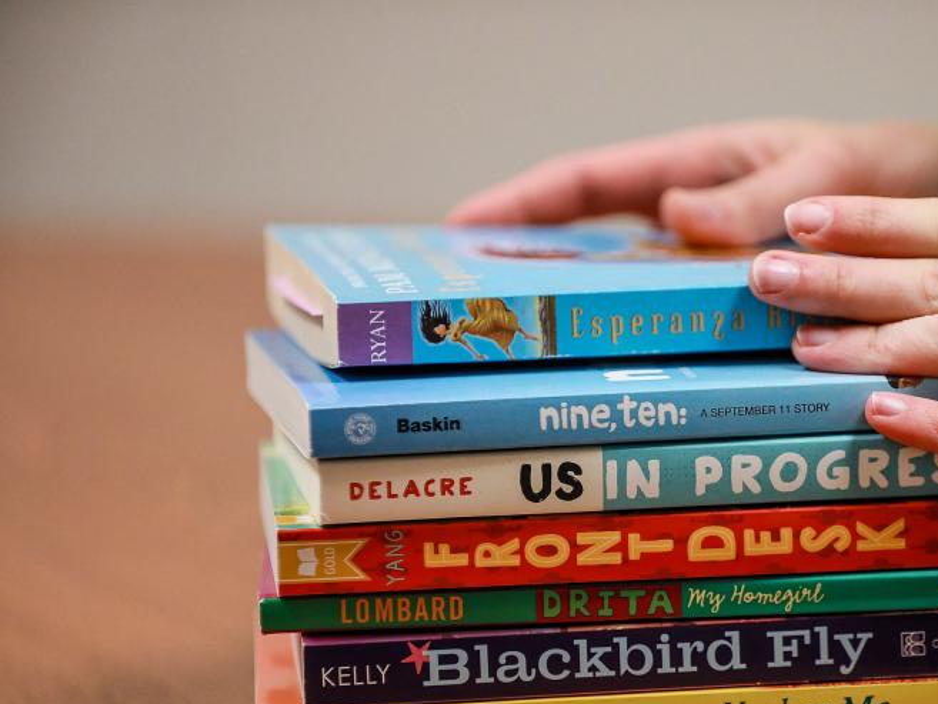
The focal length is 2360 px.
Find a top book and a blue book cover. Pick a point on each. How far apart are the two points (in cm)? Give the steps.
Top book: at (510, 293), depth ≈ 61.2 cm
Blue book cover: at (567, 404), depth ≈ 59.1 cm
Difference in the image plane ≈ 3.3 cm
Depth difference = 61.2 - 59.1 = 2.1 cm
Straight-line distance = √(difference in the image plane² + depth difference²) = √(3.3² + 2.1²) = 3.9 cm
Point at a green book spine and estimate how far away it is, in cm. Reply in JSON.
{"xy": [641, 600], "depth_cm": 60.9}
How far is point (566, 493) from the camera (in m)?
0.60
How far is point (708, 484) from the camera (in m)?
0.60
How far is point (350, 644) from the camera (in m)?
0.60
